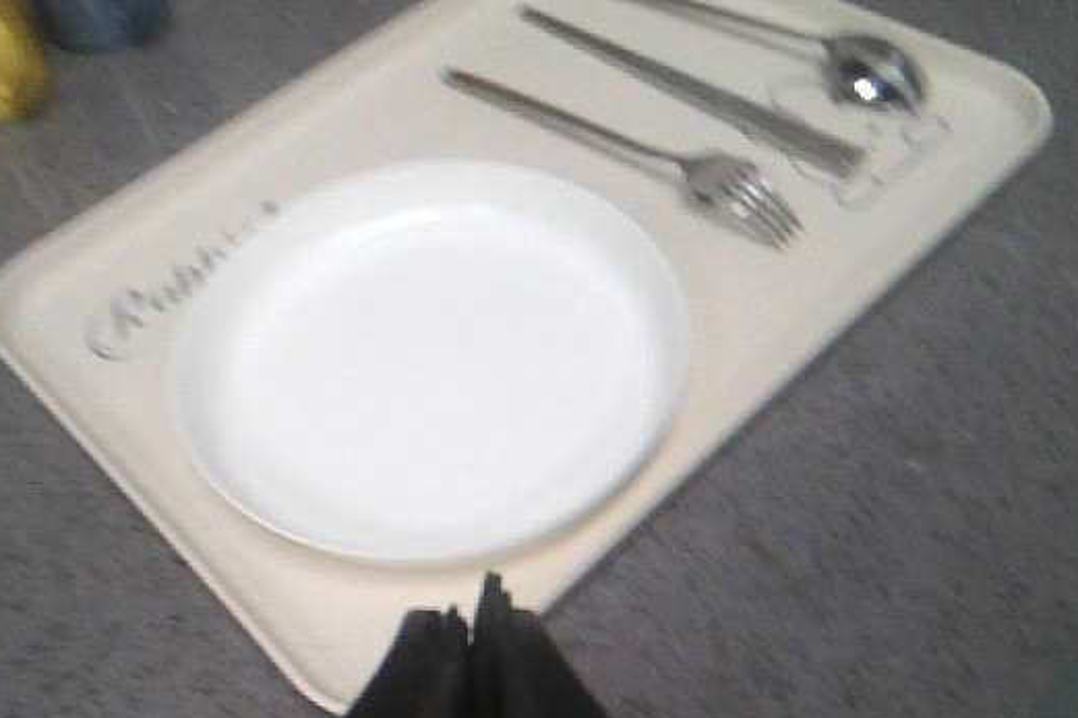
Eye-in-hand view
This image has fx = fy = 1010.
the fork at column 733, row 195 distance to camera: 40.9 cm.
depth to the white plate at column 439, row 361: 37.6 cm.
the cream rectangular tray at column 75, row 311 depth (from camera): 42.1 cm.
the white plate at column 439, row 361 span across: 18.2 cm.
the spoon at column 867, row 71 camera depth: 43.7 cm.
